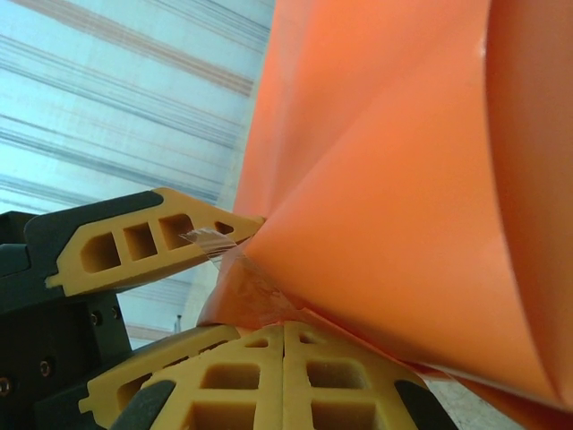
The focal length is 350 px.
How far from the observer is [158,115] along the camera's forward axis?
25.08 inches

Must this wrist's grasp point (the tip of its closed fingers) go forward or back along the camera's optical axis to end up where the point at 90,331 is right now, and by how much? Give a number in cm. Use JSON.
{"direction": "forward", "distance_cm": 4.0}

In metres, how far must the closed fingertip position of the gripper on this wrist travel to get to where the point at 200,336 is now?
0.03

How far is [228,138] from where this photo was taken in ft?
2.23

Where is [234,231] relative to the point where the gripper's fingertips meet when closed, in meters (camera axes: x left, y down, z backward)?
(0.017, -0.028, -0.023)

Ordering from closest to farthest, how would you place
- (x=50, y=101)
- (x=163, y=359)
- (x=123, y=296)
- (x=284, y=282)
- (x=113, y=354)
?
(x=284, y=282) < (x=163, y=359) < (x=113, y=354) < (x=50, y=101) < (x=123, y=296)

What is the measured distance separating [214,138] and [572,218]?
26.32 inches

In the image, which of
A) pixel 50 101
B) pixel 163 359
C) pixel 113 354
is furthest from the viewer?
pixel 50 101

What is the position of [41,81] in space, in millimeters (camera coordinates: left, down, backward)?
(399, -215, -574)

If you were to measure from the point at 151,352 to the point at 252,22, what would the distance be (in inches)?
26.66

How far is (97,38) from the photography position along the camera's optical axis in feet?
1.92

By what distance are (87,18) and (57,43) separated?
0.208 ft

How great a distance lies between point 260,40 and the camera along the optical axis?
0.66 meters

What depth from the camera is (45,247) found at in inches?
4.00

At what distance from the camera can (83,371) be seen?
126 mm

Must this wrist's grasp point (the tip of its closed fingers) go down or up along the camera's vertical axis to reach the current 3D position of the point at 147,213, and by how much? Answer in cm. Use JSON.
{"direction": "up", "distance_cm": 3.4}

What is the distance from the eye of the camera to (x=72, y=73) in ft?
1.92

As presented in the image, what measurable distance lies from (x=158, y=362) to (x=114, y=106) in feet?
2.02

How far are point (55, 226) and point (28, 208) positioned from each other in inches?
24.56

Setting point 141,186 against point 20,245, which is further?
point 141,186

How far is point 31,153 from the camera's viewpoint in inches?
23.17

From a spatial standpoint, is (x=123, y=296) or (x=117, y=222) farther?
(x=123, y=296)

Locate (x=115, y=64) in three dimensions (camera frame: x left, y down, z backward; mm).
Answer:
(290, -256, -602)

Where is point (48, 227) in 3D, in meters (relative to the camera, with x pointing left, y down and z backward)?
(0.069, 0.004, -0.103)

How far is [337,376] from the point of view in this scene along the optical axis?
0.07 metres

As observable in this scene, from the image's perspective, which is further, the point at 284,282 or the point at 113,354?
the point at 113,354
